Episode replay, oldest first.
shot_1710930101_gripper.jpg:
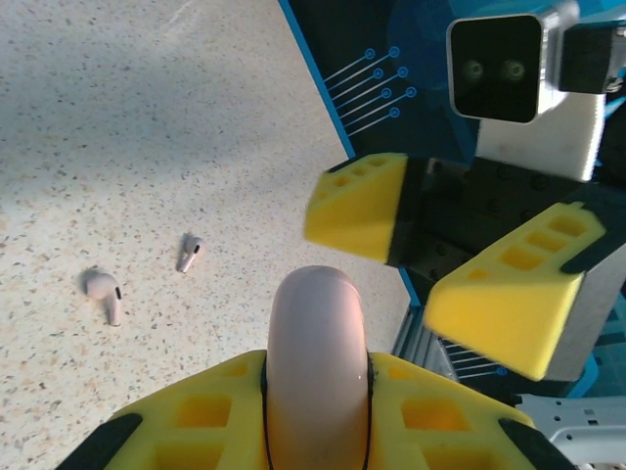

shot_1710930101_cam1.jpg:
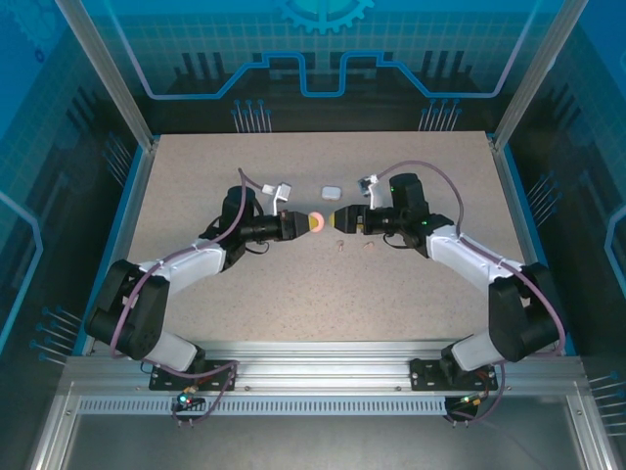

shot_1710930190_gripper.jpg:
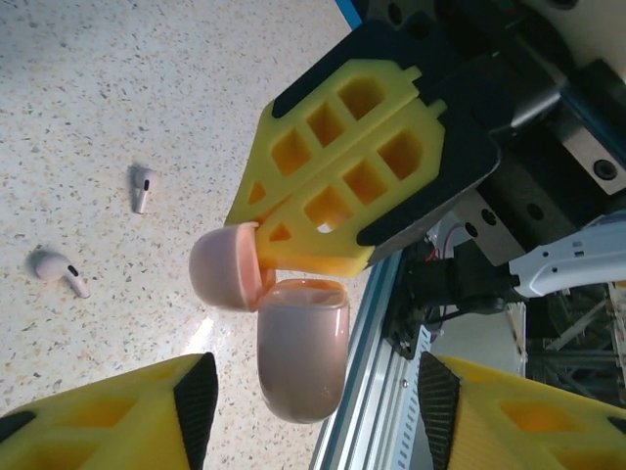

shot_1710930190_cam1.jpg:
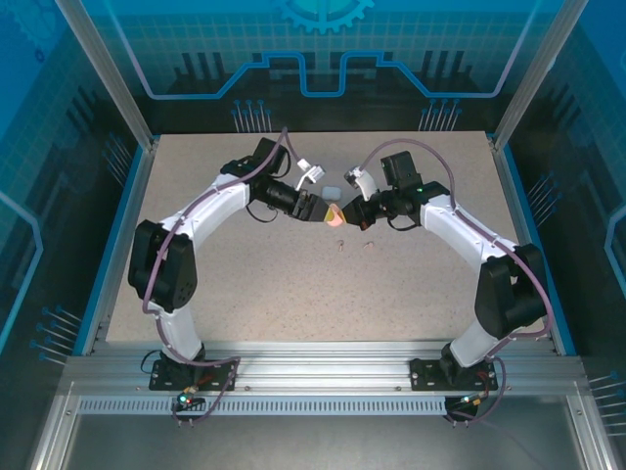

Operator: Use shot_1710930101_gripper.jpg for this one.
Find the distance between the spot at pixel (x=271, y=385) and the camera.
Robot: 0.070 m.
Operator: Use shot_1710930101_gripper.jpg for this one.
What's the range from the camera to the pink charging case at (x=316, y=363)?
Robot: 0.068 m.
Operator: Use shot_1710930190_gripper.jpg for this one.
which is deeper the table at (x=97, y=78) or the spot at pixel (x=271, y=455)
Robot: The spot at pixel (x=271, y=455).
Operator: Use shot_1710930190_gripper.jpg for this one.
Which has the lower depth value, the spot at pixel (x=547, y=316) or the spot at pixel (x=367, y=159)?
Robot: The spot at pixel (x=367, y=159).
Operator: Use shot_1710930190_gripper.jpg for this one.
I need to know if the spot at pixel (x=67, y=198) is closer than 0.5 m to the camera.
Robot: Yes.
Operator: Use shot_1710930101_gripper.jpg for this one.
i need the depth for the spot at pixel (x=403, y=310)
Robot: 0.650 m.
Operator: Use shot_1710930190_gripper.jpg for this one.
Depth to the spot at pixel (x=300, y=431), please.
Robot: 0.339 m.
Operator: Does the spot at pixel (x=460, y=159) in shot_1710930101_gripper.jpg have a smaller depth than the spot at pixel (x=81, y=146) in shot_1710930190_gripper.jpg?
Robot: No.
